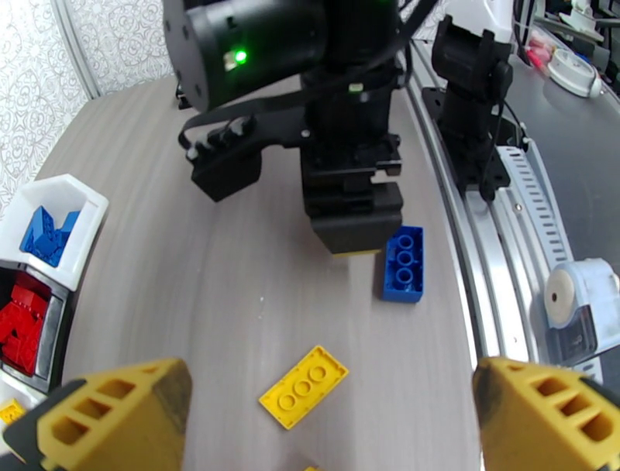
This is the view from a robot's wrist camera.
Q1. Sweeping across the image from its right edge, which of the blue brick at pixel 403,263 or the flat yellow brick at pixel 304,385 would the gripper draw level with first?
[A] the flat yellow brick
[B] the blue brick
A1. B

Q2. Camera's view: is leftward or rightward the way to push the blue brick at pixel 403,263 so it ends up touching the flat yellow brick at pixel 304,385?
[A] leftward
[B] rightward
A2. A

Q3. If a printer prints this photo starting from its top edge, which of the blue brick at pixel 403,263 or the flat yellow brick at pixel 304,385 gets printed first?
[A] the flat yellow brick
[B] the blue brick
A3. B

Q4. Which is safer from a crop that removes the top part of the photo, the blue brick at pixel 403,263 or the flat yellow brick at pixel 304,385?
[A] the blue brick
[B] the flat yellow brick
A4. B

